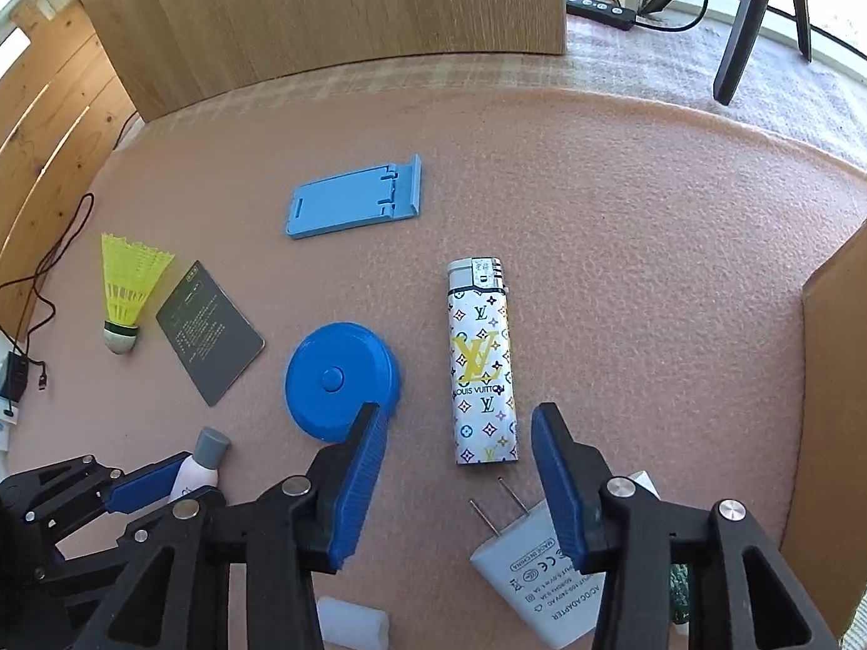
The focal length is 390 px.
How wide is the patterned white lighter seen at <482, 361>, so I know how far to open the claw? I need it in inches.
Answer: 0.9 in
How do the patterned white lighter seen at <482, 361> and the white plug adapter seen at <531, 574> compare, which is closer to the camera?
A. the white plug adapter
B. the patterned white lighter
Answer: A
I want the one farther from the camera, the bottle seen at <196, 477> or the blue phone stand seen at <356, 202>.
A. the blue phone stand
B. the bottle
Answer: A
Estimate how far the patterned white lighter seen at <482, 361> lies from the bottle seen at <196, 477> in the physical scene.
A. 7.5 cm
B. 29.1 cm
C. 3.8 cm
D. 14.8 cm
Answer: D
